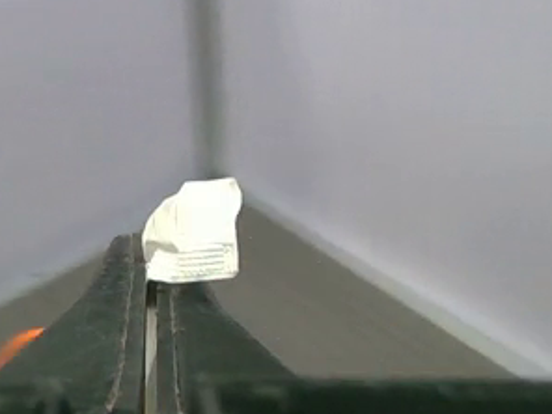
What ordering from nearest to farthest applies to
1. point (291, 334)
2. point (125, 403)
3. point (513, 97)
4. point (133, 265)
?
point (125, 403) → point (133, 265) → point (513, 97) → point (291, 334)

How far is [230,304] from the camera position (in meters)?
0.877

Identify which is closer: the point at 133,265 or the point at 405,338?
the point at 133,265

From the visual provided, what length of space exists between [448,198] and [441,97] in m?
0.116

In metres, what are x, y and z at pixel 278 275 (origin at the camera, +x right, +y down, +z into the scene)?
(0.001, 0.084, 0.922)

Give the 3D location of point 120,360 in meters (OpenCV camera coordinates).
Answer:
(-0.018, 0.018, 0.085)

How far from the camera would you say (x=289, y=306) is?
2.882 feet

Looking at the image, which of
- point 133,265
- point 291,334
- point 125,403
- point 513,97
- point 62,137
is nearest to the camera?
point 125,403

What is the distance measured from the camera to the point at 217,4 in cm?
98.8

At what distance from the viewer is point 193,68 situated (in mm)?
1045

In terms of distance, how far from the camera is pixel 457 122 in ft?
2.592

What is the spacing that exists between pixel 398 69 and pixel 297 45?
5.87 inches

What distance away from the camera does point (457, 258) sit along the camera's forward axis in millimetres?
865

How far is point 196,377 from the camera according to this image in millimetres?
81

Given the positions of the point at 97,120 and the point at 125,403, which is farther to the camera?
the point at 97,120

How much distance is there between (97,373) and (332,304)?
81.4 cm

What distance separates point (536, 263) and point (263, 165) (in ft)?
1.322

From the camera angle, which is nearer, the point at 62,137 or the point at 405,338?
the point at 405,338

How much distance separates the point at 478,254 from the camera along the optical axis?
841 millimetres

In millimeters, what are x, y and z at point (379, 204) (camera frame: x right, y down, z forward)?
(123, -4, 918)

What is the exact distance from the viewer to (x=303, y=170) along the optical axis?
0.999m

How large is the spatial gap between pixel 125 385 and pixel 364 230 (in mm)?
887

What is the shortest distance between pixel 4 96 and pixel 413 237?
20.39 inches
